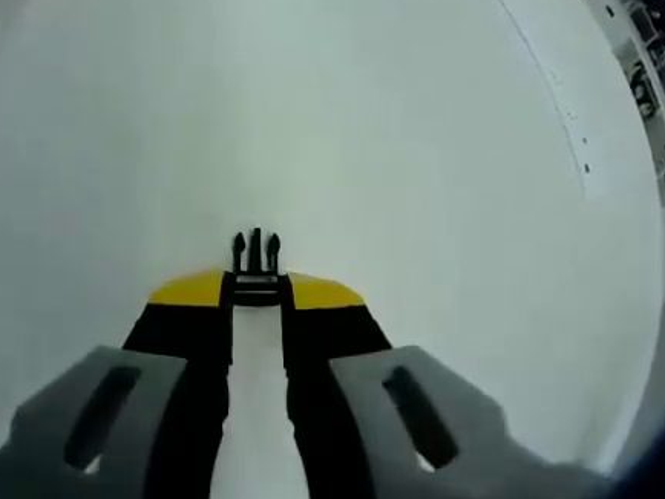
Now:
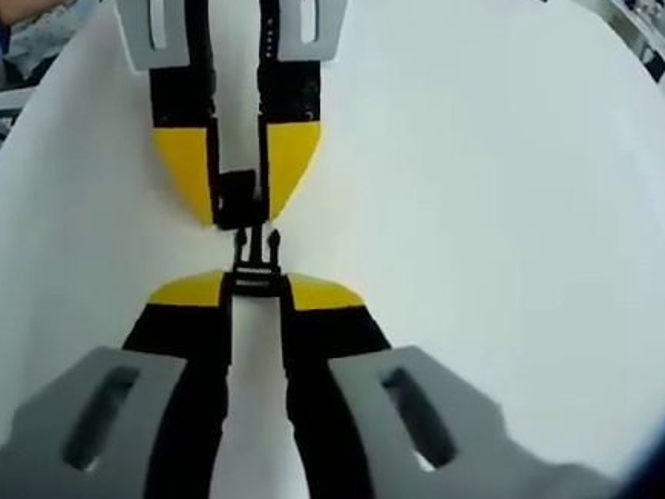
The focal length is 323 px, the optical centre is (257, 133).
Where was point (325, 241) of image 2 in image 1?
[121, 17]
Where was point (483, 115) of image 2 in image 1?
out of view
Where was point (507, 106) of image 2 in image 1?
out of view
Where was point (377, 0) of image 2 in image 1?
out of view
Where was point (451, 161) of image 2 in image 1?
out of view
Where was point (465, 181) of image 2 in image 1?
out of view
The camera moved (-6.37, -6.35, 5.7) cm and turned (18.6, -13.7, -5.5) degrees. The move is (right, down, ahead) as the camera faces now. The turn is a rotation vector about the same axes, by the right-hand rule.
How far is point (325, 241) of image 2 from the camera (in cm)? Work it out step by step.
Match in image 1: (121, 17)
Lens distortion: too large to triangulate
Depth by eye ≈ 14.2 cm
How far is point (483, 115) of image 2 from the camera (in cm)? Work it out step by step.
Match in image 1: out of view, so can't triangulate
Depth by eye ≈ 20.0 cm
